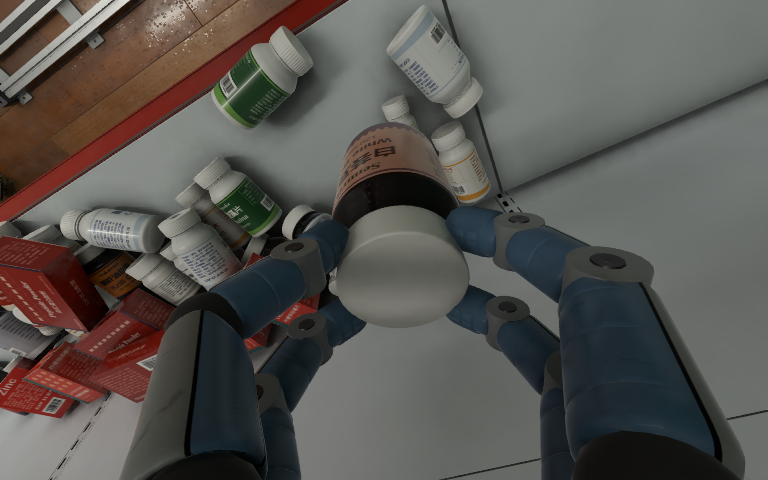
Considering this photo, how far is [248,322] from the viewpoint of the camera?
0.272 ft

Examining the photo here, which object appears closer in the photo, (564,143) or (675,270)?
(675,270)

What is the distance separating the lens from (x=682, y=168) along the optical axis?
13.32 inches

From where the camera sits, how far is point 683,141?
36.6 centimetres

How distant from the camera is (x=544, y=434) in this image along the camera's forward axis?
80 mm

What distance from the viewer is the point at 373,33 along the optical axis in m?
0.329

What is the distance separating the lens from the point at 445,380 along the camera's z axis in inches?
11.25

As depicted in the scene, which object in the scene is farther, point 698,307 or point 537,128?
point 537,128

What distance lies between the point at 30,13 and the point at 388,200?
166.7 cm

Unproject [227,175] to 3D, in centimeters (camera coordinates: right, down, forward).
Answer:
(-19.6, -8.1, 38.1)

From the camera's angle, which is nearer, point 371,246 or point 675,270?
point 371,246

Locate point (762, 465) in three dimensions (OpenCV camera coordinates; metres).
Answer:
(0.209, 0.125, 0.168)

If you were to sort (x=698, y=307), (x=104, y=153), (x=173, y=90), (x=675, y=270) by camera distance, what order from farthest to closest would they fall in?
(x=104, y=153)
(x=173, y=90)
(x=675, y=270)
(x=698, y=307)

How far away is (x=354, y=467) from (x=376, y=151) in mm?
269

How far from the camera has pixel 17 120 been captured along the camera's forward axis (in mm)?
1242

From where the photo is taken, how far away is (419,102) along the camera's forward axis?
0.372 metres

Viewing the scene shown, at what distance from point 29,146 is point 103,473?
1618 mm

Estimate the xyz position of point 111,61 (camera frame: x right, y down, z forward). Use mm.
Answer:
(-1017, -666, 1136)

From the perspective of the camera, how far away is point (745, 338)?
0.210 m

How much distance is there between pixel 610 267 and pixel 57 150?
77.34 inches

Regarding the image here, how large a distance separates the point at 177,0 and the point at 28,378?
3.878 ft

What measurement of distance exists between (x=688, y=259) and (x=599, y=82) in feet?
0.755

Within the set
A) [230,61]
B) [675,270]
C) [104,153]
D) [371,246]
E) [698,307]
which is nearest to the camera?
[371,246]
